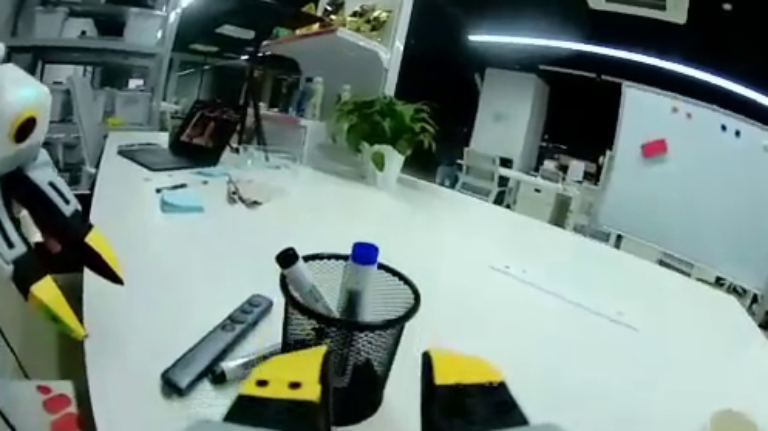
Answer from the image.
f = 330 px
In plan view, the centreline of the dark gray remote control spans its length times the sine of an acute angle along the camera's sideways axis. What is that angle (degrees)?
8
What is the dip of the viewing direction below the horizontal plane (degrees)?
15
